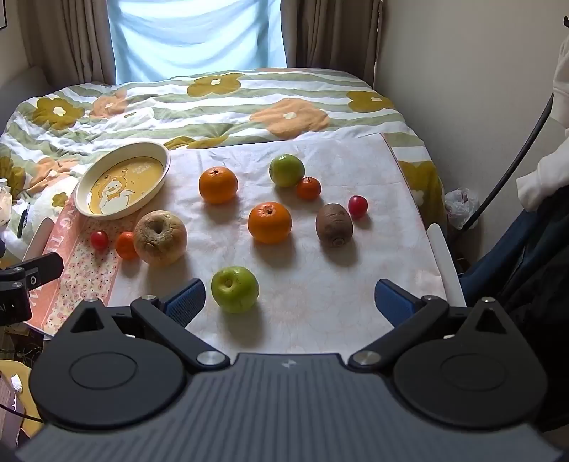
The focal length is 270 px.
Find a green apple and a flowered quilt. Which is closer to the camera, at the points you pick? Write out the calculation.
Green apple: pixel (234, 284), depth ≈ 26.6 cm
Flowered quilt: pixel (324, 106), depth ≈ 99.3 cm
Depths: 26.6 < 99.3
Closer to the camera: green apple
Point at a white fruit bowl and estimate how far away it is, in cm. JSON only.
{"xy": [109, 194], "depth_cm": 40.4}
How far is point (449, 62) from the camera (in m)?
0.74
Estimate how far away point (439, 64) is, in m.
0.80
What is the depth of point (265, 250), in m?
0.35
